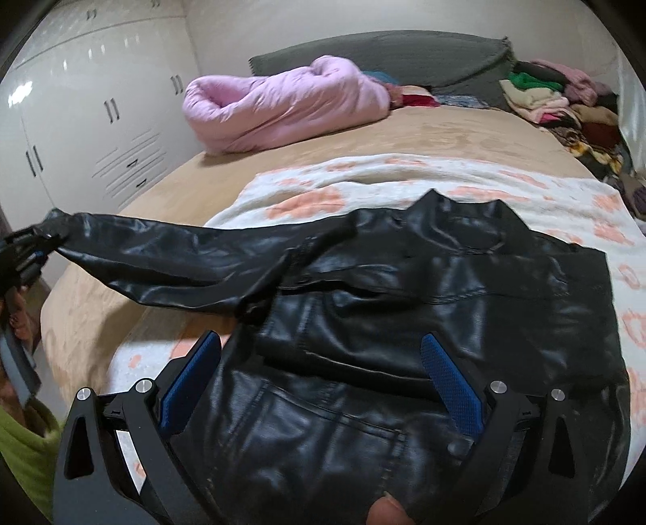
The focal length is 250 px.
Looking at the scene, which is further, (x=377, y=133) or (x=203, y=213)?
(x=377, y=133)

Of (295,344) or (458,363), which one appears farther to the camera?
(295,344)

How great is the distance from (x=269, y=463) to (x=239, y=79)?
4.103ft

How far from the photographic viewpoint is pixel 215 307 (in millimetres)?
256

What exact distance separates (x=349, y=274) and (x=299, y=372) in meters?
0.108

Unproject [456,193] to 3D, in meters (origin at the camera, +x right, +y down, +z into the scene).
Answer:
(0.241, -0.128, 0.386)

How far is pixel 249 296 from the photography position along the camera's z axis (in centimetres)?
26.1

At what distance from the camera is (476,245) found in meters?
0.273

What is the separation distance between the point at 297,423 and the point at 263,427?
0.030 metres

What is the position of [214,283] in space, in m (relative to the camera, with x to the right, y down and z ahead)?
(-0.131, 0.023, 0.282)

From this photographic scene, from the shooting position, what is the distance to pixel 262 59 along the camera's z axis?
1573mm

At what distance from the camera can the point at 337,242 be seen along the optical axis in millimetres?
319

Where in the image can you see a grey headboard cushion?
(383, 48)

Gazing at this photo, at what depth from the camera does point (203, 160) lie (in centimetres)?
105.1

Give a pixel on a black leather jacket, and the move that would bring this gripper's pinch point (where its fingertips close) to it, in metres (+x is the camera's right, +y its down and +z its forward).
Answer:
[424,307], offset (0.099, 0.005, 0.096)

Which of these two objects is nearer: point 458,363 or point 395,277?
point 458,363

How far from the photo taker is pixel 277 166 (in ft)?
2.226

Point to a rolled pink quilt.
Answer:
[282, 109]

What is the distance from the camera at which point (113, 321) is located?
31.4 cm

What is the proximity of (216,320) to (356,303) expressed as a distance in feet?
0.562
